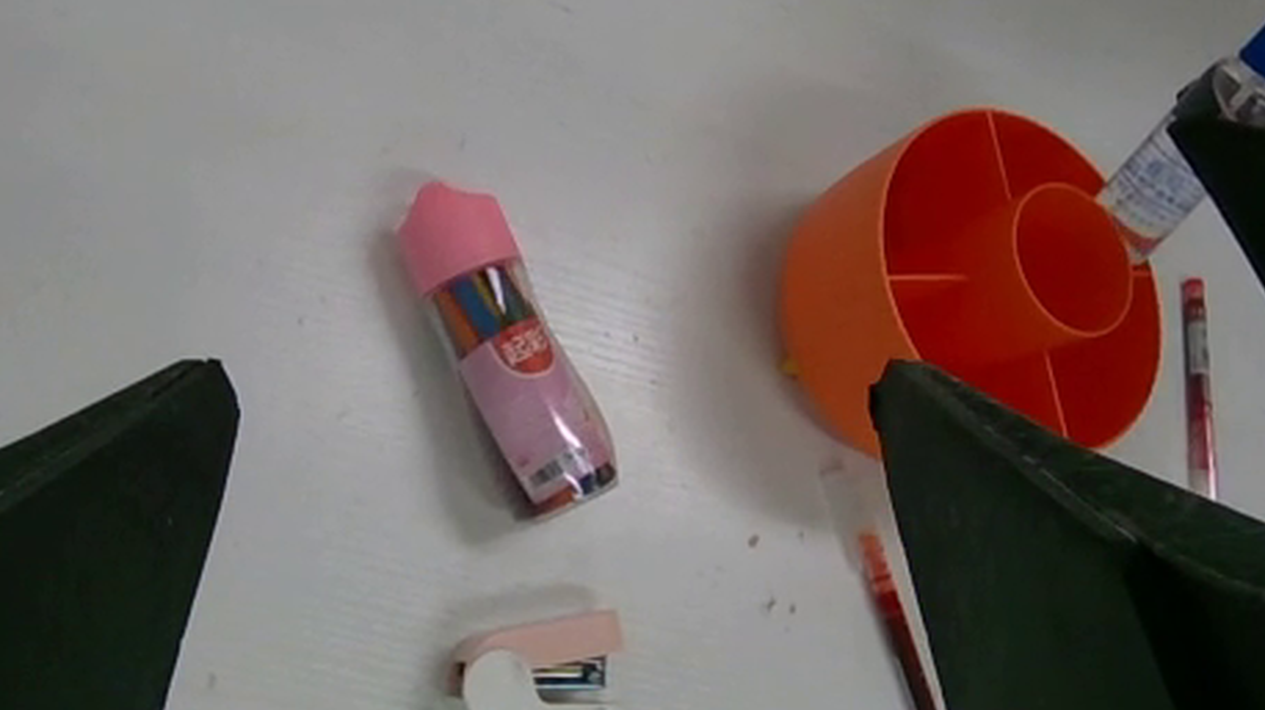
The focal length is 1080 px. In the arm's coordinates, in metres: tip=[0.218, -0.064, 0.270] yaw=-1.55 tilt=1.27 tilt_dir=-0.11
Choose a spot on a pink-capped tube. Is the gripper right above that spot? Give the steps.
Pink-capped tube: pixel (462, 261)
Going straight down, the gripper lands at: (287, 551)
Offset right in the picture ≈ 0.050 m
Offset up in the picture ≈ 0.105 m
Picture right, in the arm's axes = (cos(yaw), sin(yaw)) = (cos(-1.55), sin(-1.55)) = (0.021, -1.000)
Picture up, in the arm's axes = (-sin(yaw), cos(yaw)) = (1.000, 0.021)
Move = offset right × picture right + offset up × picture up = 0.050 × (0.021, -1.000) + 0.105 × (1.000, 0.021) = (0.106, -0.048) m
Goal = tip + move = (0.218, -0.064) + (0.106, -0.048) = (0.324, -0.112) m
Length of the move = √(0.106² + (-0.048)²) = 0.116 m
Lined up (within 0.02 m)? 0.116 ≥ 0.02, so no
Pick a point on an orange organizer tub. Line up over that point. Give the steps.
Orange organizer tub: pixel (965, 255)
Going straight down, the gripper lands at: (287, 551)
Offset right in the picture ≈ 0.235 m
Offset up in the picture ≈ 0.112 m
Picture right, in the arm's axes = (cos(yaw), sin(yaw)) = (cos(-1.55), sin(-1.55)) = (0.021, -1.000)
Picture up, in the arm's axes = (-sin(yaw), cos(yaw)) = (1.000, 0.021)
Move = offset right × picture right + offset up × picture up = 0.235 × (0.021, -1.000) + 0.112 × (1.000, 0.021) = (0.117, -0.233) m
Goal = tip + move = (0.218, -0.064) + (0.117, -0.233) = (0.335, -0.297) m
Length of the move = √(0.117² + (-0.233)²) = 0.261 m
Lined up before moving (within 0.02 m)? 0.261 ≥ 0.02, so no
